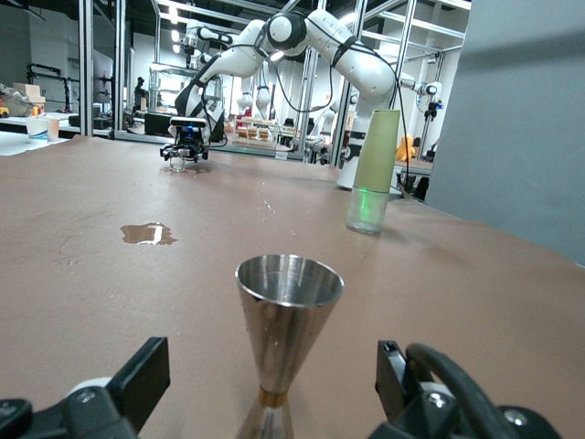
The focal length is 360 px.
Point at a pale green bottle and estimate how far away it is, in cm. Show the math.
Position in the image: (370, 191)
Edge pixels: (362, 232), (387, 109)
Apparent size = √((387 - 362)² + (232 - 109)²) = 126 px
Actual size ≈ 23.4 cm
Distance from the camera = focal length · actual size / apparent size = 360 · 23.4 / 126 = 66.9 cm
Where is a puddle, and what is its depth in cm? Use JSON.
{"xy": [155, 233], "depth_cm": 52.7}
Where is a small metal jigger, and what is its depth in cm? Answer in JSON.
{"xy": [289, 293], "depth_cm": 17.3}
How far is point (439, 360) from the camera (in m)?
0.10
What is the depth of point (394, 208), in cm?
97.3
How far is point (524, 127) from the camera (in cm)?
147.1
